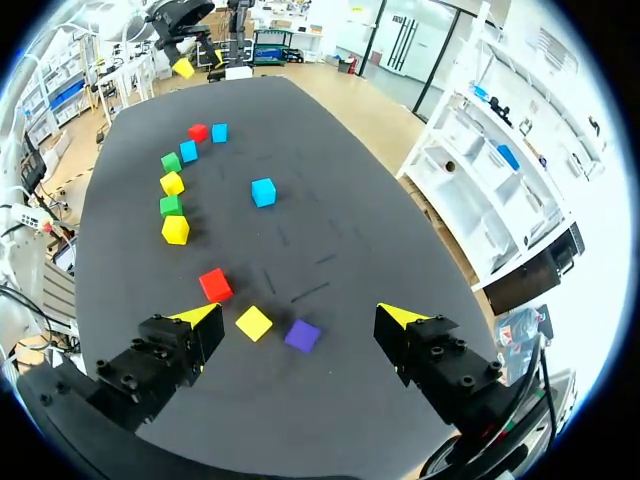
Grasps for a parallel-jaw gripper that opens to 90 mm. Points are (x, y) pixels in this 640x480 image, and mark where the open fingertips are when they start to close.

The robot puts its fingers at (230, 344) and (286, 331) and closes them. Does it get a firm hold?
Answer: No

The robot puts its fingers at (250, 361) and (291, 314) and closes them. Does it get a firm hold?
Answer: No

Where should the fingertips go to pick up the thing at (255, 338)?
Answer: [[239, 310], [271, 340]]

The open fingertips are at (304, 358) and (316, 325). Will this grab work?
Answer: Yes

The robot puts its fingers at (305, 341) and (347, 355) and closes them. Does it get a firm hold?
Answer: No

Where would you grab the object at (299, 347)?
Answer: [[280, 327], [319, 346]]

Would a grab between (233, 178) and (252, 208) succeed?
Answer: No

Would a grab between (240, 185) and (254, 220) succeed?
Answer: No

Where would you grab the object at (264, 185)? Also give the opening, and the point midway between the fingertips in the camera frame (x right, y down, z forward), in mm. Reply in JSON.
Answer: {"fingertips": [[247, 200], [278, 192]], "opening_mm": 53, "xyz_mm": [-71, -59, 333]}

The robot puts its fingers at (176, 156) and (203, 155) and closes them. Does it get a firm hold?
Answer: Yes

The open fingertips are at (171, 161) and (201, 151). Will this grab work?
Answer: No

